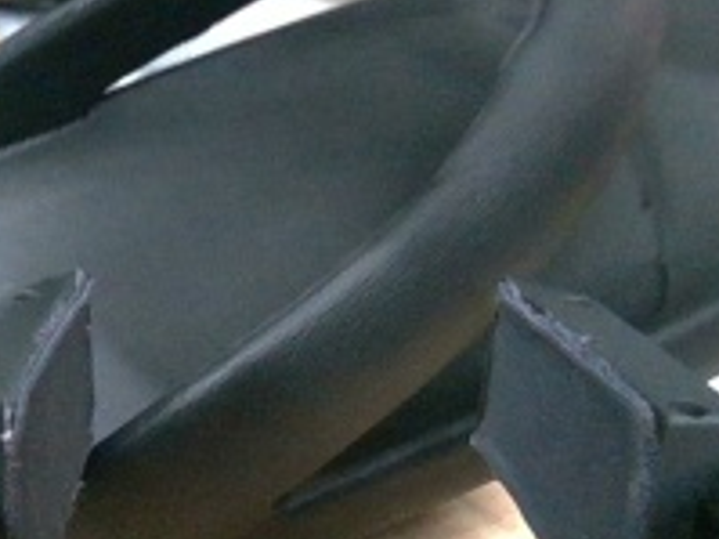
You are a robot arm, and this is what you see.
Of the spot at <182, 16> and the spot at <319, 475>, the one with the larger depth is the spot at <182, 16>.
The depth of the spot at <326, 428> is 9 cm.
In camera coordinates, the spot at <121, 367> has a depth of 13 cm.
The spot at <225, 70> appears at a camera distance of 18 cm.
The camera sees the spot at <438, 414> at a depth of 12 cm.
